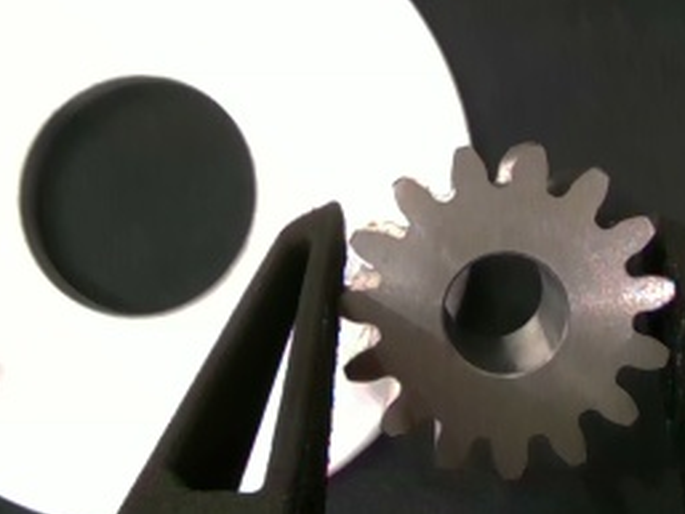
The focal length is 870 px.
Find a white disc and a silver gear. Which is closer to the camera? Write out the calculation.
White disc: at (246, 6), depth ≈ 17.1 cm
Silver gear: at (507, 387), depth ≈ 10.8 cm
Depths: 10.8 < 17.1
Closer to the camera: silver gear
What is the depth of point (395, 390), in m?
0.121
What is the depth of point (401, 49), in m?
0.170
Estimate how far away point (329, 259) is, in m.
0.104
